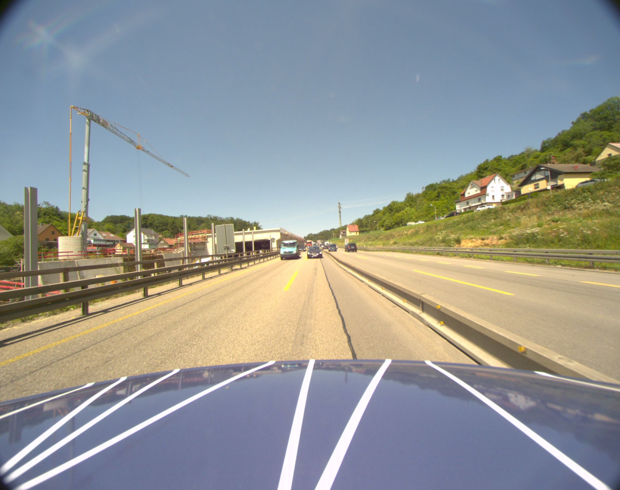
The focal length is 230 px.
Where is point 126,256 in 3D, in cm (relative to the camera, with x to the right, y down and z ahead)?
(-3186, 205, 3939)

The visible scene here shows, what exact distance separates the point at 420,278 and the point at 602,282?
19.7 feet

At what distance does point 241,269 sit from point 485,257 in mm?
19222

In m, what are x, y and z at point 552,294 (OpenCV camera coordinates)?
(7.30, 1.48, 6.69)

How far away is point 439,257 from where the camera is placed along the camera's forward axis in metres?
21.9

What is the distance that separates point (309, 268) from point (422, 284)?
8638mm

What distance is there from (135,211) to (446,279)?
17.2m

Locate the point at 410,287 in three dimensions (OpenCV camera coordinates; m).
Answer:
(3.72, 1.56, 8.26)

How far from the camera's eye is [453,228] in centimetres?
4559

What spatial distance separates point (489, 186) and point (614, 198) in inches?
2055

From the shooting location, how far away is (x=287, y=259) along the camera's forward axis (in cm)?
2855

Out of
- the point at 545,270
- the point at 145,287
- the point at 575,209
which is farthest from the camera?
the point at 575,209

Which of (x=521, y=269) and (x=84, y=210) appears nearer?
(x=521, y=269)

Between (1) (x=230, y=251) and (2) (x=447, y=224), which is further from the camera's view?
(2) (x=447, y=224)

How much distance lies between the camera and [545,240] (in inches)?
666

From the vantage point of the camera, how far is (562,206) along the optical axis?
28098 mm

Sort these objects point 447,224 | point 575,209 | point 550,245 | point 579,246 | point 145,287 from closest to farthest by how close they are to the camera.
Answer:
1. point 145,287
2. point 579,246
3. point 550,245
4. point 575,209
5. point 447,224

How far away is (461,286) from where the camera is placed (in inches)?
319

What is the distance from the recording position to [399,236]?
7363 centimetres

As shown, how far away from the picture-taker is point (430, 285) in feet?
27.9

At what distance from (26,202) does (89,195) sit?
47.1 m

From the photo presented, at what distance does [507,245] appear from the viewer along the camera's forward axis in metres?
19.8

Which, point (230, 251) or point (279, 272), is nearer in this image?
point (279, 272)
